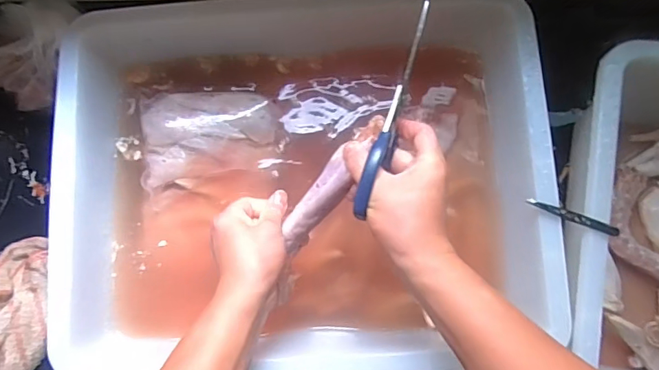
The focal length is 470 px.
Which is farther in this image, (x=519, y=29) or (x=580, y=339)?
(x=519, y=29)

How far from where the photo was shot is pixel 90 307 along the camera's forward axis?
18.83 inches

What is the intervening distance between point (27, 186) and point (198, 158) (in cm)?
25.7

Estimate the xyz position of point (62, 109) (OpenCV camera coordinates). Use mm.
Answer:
(-266, -75, 464)

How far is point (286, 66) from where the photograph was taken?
1.800 feet

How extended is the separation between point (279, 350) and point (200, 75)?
31.5cm

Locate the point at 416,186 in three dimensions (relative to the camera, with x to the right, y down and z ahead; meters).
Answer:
(0.069, 0.001, 0.371)

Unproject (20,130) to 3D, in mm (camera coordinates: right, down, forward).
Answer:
(-391, -69, 590)

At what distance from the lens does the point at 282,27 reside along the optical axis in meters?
0.564

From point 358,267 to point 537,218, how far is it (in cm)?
20.1

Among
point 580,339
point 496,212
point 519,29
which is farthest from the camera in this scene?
point 496,212

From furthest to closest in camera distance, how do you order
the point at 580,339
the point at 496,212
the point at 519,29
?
the point at 496,212 → the point at 519,29 → the point at 580,339

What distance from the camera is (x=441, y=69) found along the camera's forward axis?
0.547 meters

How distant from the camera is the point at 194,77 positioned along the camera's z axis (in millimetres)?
527

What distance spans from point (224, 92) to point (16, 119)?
0.278 m

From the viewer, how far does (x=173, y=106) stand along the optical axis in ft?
1.703

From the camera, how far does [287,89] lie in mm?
545

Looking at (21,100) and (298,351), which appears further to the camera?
(21,100)

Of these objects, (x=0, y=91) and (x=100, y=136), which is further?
(x=0, y=91)

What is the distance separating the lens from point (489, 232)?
0.525m

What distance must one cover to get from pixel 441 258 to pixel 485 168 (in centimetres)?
21.3

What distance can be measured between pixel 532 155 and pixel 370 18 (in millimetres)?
264

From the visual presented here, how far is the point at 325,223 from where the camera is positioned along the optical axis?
1.750 ft
